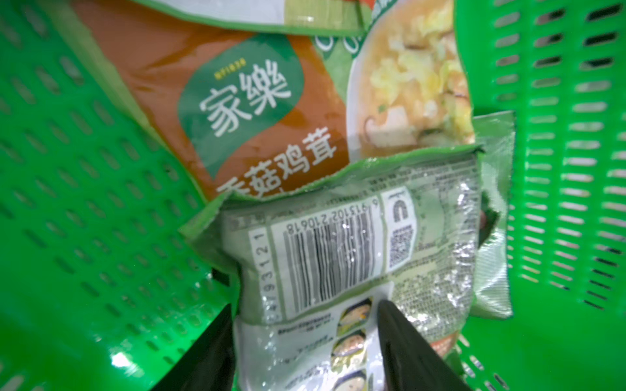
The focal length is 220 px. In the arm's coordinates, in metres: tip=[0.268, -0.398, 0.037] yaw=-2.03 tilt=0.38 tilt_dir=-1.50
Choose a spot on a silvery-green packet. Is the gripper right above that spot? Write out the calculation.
Silvery-green packet: at (339, 253)
Going straight down, the gripper lands at: (309, 314)
Gap right in the image ~ 0.006 m
Gap up in the image ~ 0.036 m
Image right, in the arm's axes = (cos(yaw), sin(yaw)) = (cos(-2.03), sin(-2.03)) = (-0.443, -0.896)
Image up, in the arm's axes = (-sin(yaw), cos(yaw)) = (0.896, -0.443)
Move = gap right * image right + gap up * image up = 0.006 * (-0.443, -0.896) + 0.036 * (0.896, -0.443) = (0.030, -0.021) m
Target = tip + move = (0.268, -0.398) + (0.030, -0.021) = (0.298, -0.419) m
Length of the move = sqrt(0.030**2 + (-0.021)**2) = 0.037 m
Lined up (within 0.02 m)? 0.037 >= 0.02, so no
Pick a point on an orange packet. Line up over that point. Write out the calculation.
Orange packet: at (237, 102)
Going straight down, the gripper lands at: (309, 314)
Gap right in the image ~ -0.022 m
Gap up in the image ~ 0.081 m
Image right, in the arm's axes = (cos(yaw), sin(yaw)) = (cos(-2.03), sin(-2.03)) = (-0.443, -0.896)
Image up, in the arm's axes = (-sin(yaw), cos(yaw)) = (0.896, -0.443)
Move = gap right * image right + gap up * image up = -0.022 * (-0.443, -0.896) + 0.081 * (0.896, -0.443) = (0.082, -0.016) m
Target = tip + move = (0.268, -0.398) + (0.082, -0.016) = (0.350, -0.414) m
Length of the move = sqrt(0.082**2 + (-0.016)**2) = 0.084 m
Lined up before moving (within 0.02 m)? 0.084 >= 0.02, so no
